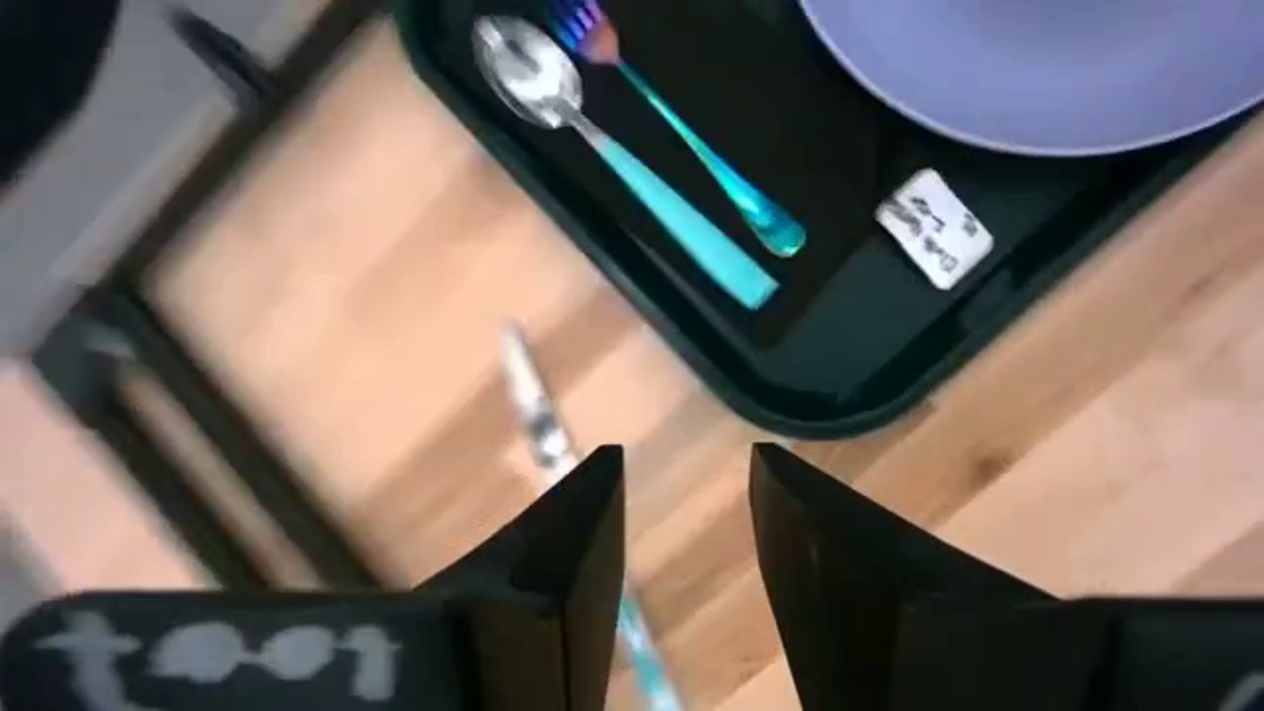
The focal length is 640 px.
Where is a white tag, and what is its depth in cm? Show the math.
Location: (933, 224)
Edges: (899, 186), (970, 269)
Span in the image = √((970 - 899)² + (269 - 186)²) = 109 px
Real span ≈ 5.4 cm
Depth = focal length · real span / span in the image = 640 · 5.4 / 109 = 31.7 cm
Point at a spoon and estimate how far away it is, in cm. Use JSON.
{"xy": [516, 64], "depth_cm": 33.6}
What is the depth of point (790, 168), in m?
0.326
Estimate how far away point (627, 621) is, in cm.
35.2
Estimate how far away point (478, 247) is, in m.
0.361
